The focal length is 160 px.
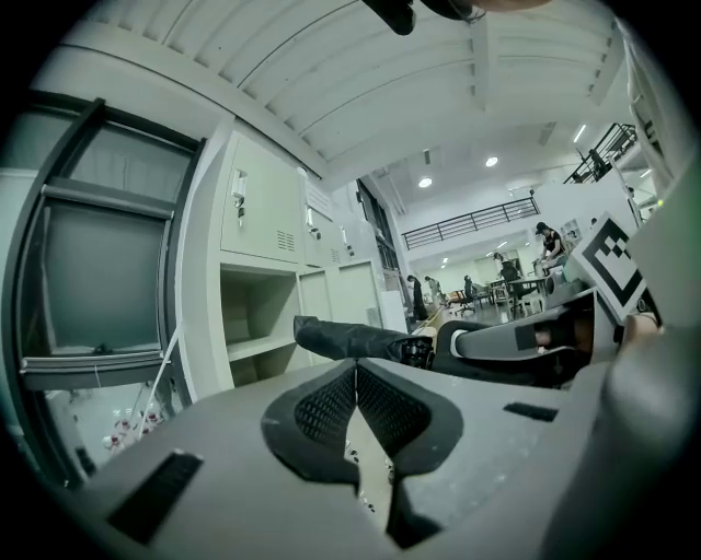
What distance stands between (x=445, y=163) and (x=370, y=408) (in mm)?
6459

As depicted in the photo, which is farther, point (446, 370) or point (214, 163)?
point (214, 163)

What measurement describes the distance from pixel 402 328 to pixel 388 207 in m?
5.613

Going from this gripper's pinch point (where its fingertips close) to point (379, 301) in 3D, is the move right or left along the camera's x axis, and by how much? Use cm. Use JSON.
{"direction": "right", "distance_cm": 7.9}

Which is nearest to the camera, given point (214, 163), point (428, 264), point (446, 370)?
point (446, 370)

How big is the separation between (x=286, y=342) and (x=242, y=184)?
50.2cm

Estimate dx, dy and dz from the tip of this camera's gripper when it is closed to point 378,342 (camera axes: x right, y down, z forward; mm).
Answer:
(25, 24, 78)

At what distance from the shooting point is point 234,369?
598 mm

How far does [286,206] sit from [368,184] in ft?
16.458

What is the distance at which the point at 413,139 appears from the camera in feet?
4.349

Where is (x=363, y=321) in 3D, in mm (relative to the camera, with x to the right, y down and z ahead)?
(38, 131, 494)

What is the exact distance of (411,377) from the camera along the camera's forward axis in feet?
0.239

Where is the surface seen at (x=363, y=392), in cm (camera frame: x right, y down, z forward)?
(0.8, 7.3, 9.4)

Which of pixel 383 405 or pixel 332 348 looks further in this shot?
pixel 332 348

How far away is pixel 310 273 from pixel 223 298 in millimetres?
462

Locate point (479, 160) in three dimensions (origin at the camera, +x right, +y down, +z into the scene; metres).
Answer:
(4.314, -3.971, 4.013)

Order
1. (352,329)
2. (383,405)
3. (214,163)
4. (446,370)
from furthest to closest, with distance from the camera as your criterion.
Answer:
(214,163)
(352,329)
(446,370)
(383,405)

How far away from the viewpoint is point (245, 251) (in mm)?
383

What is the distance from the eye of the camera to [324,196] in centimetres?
80.1

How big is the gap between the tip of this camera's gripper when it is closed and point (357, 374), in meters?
0.015

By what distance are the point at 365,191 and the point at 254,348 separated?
5267mm

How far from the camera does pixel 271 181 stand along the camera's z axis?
19.65 inches

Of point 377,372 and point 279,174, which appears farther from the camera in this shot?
point 279,174

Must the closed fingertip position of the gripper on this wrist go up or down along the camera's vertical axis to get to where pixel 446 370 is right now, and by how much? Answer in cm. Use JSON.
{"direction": "down", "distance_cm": 4.3}

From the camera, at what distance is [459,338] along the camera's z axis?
0.144 meters

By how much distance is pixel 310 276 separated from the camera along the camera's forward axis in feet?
1.749

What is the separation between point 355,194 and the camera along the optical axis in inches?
106.47
